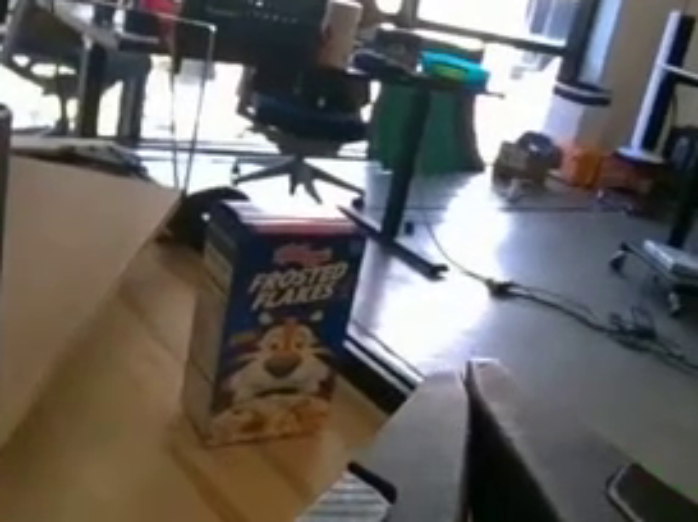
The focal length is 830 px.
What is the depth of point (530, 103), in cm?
524.8
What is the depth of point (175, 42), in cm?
242.7
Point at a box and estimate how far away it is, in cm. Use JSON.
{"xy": [282, 257], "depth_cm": 40.8}
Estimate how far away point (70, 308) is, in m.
0.443
